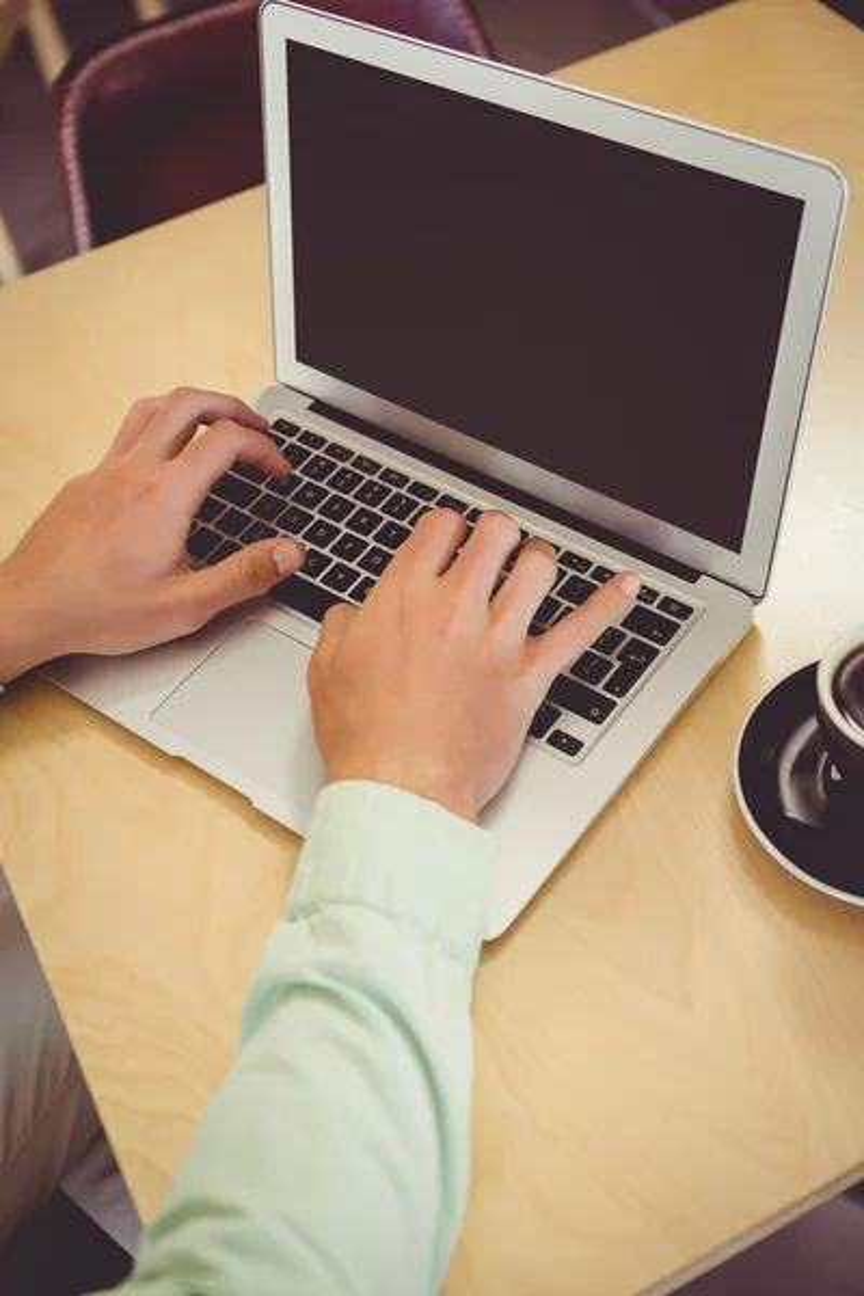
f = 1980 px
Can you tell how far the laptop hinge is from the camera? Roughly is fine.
108 centimeters
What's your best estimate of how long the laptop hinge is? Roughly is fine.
22 centimeters
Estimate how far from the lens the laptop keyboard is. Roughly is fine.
106 centimeters
